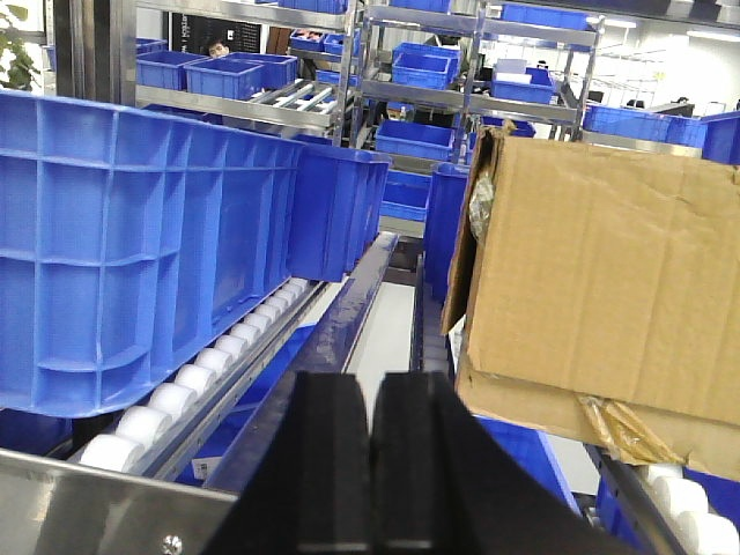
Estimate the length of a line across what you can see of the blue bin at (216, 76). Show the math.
Physical size ~ 35.6 cm
Edges: (185, 71), (262, 84)
Size in the image = sqrt((262 - 185)**2 + (84 - 71)**2) = 78 px
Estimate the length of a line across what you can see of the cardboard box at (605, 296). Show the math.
Physical size ~ 18.7 cm
Edges: (585, 441), (626, 151)
Size in the image = sqrt((626 - 585)**2 + (441 - 151)**2) = 293 px
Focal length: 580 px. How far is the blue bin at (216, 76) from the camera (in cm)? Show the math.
Depth = focal length * physical size / size in the image = 580 * 35.6 / 78 = 264.7 cm
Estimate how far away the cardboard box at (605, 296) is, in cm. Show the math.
Depth = focal length * physical size / size in the image = 580 * 18.7 / 293 = 37.0 cm
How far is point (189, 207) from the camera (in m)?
0.38
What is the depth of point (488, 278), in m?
0.38
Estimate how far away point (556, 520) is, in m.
0.07
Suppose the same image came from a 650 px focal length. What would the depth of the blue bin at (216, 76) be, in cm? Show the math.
Depth = focal length * physical size / size in the image = 650 * 35.6 / 78 = 296.7 cm
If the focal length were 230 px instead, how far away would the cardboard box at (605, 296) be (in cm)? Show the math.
Depth = focal length * physical size / size in the image = 230 * 18.7 / 293 = 14.7 cm
